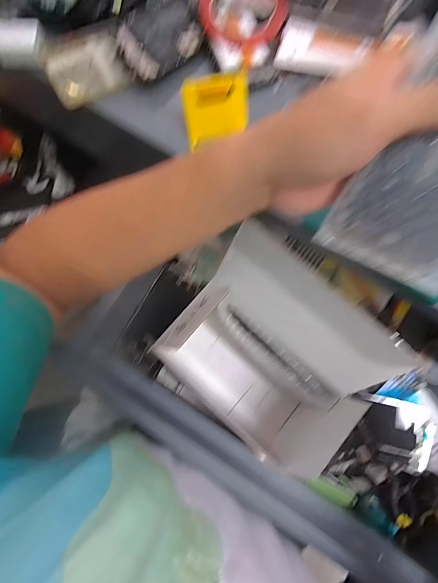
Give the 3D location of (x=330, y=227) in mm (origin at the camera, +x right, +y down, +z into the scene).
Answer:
(78, -45, 217)

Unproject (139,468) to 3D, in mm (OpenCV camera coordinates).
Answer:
(-71, 159, 277)

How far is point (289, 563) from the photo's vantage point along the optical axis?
29.2 centimetres

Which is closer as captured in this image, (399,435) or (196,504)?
(196,504)

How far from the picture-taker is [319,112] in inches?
6.85

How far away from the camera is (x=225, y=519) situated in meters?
0.291

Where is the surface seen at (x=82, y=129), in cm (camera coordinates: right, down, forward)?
(-31.5, -37.6, 71.3)

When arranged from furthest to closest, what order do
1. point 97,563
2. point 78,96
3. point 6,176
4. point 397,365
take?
point 6,176 > point 78,96 > point 397,365 > point 97,563

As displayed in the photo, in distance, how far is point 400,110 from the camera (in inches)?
6.36

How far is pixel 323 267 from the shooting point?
471 mm

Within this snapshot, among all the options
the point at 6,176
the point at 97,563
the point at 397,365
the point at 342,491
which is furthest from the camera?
the point at 6,176

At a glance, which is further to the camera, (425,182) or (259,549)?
(259,549)

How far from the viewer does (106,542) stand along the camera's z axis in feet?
0.638

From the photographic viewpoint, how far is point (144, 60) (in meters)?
0.373

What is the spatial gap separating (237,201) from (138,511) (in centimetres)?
24.1

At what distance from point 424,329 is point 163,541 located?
45.5 cm

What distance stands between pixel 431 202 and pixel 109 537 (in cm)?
29.0

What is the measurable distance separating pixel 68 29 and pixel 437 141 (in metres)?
0.451

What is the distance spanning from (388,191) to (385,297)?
1.042ft

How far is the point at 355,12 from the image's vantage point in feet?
1.263

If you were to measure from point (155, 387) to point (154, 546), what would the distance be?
9.21 inches

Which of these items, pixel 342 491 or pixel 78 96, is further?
pixel 342 491

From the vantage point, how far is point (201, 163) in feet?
0.713
